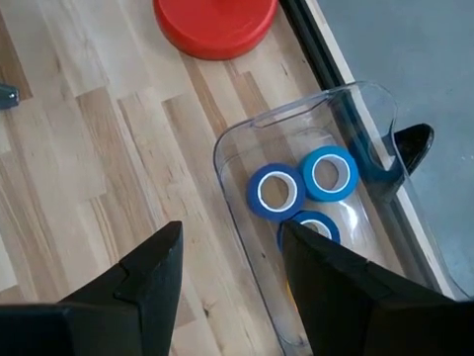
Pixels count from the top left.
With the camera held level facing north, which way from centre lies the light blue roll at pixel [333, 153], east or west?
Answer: east
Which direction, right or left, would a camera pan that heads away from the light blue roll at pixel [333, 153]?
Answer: left
